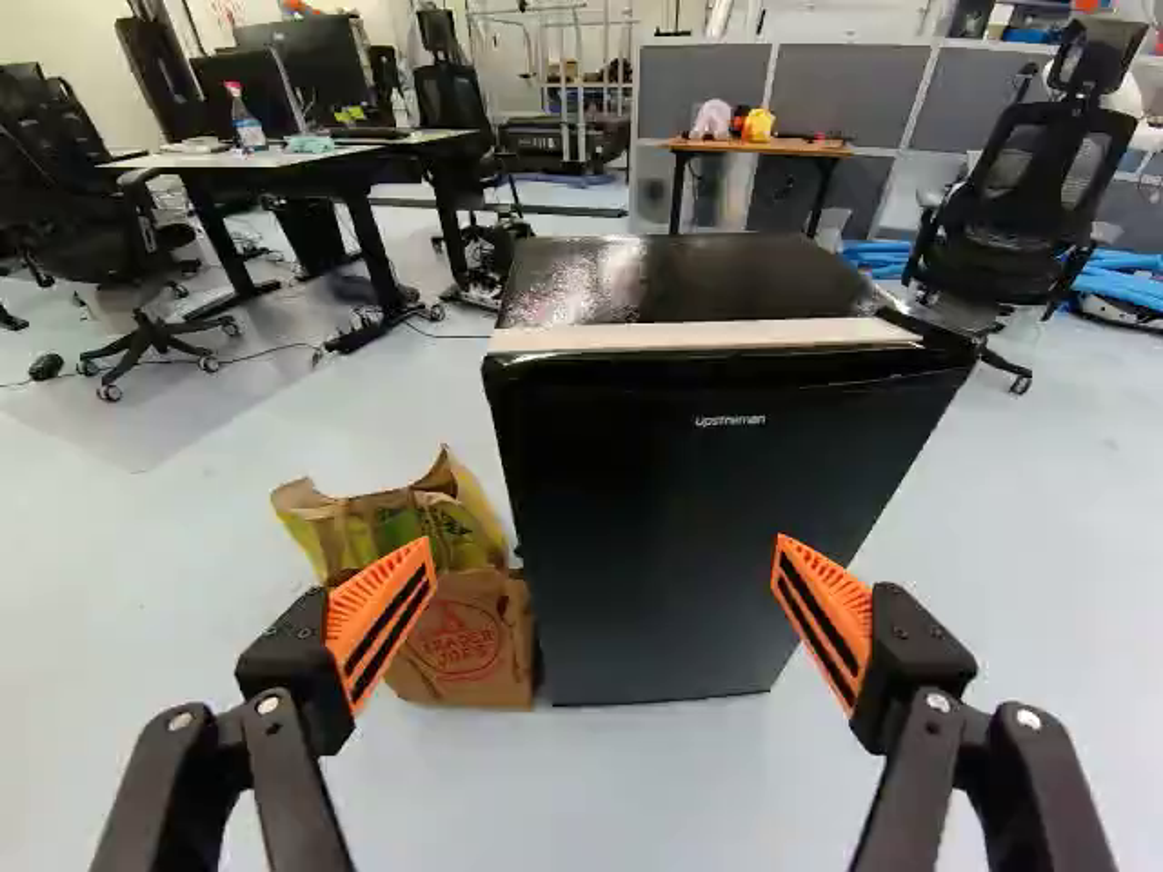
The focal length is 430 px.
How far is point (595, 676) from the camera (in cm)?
78.1
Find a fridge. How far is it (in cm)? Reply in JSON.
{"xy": [673, 547], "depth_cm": 54.3}
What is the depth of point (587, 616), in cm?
64.6
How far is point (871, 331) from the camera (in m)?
0.424
